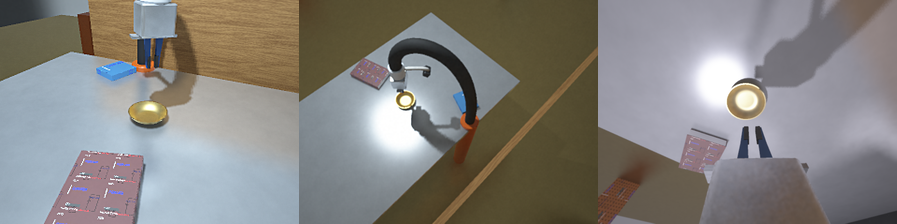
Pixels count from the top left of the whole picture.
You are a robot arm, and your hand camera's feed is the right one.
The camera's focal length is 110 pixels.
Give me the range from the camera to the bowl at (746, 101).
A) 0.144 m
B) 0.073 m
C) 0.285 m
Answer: C
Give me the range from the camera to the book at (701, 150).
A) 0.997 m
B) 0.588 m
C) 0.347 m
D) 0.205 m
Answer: C
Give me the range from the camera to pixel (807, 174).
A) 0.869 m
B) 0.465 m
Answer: B
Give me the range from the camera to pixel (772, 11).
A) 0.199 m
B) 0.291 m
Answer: A
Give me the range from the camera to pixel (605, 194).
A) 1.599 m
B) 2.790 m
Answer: A
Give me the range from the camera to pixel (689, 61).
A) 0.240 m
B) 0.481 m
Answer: A
